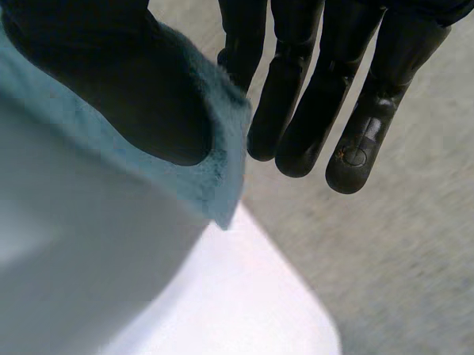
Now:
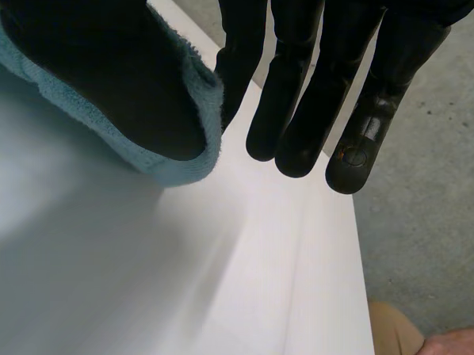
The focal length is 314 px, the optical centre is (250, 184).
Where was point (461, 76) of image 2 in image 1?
[450, 246]
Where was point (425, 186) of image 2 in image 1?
[414, 347]
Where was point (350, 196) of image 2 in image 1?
[337, 353]
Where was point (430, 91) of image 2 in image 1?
[421, 255]
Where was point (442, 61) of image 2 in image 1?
[432, 230]
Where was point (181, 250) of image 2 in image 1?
out of view
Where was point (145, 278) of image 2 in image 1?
out of view
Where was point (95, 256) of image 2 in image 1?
out of view
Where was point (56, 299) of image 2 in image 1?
out of view
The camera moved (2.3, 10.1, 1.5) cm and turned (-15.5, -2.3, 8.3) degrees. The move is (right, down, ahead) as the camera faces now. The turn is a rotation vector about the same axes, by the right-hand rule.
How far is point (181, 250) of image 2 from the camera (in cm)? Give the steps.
Same point in image 1: out of view, so can't triangulate
Depth: about 21.8 cm
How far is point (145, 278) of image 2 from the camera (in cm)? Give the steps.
Same point in image 1: out of view, so can't triangulate
Depth: about 18.4 cm
